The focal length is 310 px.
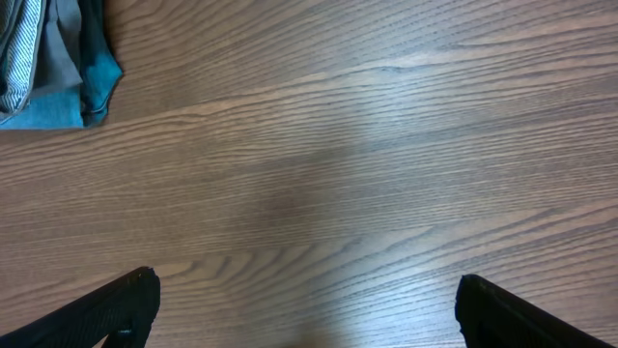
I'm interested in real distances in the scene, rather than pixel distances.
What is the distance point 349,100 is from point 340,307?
0.697ft

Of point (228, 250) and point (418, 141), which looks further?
point (228, 250)

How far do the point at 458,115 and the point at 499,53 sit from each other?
0.063m

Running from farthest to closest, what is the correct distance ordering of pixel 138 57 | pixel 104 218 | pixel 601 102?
pixel 104 218, pixel 138 57, pixel 601 102

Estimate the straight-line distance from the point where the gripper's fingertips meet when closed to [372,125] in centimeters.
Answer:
22.8

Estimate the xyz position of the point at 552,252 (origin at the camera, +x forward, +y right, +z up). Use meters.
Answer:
(0.293, 0.230, -0.074)

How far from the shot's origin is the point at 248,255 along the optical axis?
1.093 feet

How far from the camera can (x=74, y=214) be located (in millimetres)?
354

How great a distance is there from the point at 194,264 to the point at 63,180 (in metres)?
0.178

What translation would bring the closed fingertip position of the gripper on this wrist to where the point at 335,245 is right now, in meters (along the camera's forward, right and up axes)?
(0.224, 0.027, -0.038)

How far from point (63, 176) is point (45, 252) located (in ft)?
0.320

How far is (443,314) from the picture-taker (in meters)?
0.314

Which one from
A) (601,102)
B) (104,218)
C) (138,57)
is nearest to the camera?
(601,102)

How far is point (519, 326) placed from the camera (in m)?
0.068

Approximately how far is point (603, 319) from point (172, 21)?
19.98 inches

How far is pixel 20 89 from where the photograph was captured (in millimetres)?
232

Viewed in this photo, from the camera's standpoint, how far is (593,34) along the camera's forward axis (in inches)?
10.47

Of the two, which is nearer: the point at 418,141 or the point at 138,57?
the point at 418,141

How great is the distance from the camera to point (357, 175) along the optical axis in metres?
0.307

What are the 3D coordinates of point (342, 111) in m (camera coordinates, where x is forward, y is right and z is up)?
(0.301, 0.031, 0.061)

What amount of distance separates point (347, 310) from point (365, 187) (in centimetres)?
13.3

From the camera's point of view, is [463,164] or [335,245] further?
[335,245]

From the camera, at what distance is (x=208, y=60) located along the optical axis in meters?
0.312

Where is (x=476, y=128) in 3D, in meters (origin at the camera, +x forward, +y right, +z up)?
(0.288, 0.154, 0.043)

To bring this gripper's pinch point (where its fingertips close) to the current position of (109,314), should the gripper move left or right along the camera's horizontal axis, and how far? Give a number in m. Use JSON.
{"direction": "left", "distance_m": 0.046}

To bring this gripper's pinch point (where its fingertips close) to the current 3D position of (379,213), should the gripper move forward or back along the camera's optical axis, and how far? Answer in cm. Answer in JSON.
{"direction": "forward", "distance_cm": 21.4}

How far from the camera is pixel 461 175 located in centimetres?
29.5
